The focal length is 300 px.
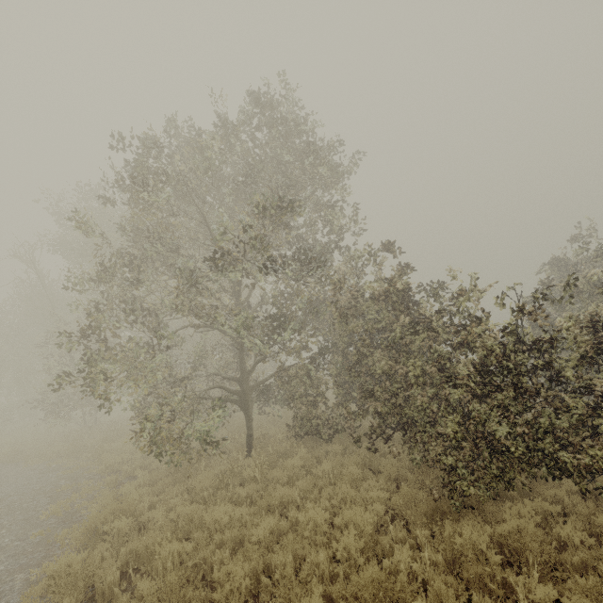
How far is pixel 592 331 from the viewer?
5.22m

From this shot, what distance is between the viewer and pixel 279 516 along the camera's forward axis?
641 centimetres

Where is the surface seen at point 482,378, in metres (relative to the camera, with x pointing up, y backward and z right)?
(-1.52, -5.95, 3.58)

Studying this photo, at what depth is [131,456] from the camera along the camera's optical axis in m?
13.0

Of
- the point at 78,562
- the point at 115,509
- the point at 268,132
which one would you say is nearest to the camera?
the point at 78,562

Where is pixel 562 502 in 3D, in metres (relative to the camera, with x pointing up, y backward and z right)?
(-3.88, -5.82, 5.03)

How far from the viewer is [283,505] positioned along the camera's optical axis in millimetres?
6922

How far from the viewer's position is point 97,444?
15.9m

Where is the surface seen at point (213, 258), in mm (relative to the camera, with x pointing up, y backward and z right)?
(1000, -7031, -2054)

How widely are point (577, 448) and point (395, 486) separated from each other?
12.5 ft

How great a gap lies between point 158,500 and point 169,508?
0.70m

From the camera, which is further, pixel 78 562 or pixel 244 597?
pixel 78 562

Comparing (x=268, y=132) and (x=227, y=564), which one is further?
(x=268, y=132)

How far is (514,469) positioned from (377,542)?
270cm

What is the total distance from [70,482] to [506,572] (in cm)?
1346

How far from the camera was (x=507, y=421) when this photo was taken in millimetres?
4902

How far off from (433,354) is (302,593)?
4.99 metres

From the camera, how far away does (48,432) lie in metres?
20.4

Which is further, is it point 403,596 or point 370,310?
point 370,310

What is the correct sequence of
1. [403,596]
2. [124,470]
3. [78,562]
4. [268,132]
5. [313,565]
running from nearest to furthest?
[403,596], [313,565], [78,562], [268,132], [124,470]

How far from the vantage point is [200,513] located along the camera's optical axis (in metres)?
6.42

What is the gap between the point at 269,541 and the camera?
5.62 meters

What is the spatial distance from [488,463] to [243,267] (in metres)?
6.38
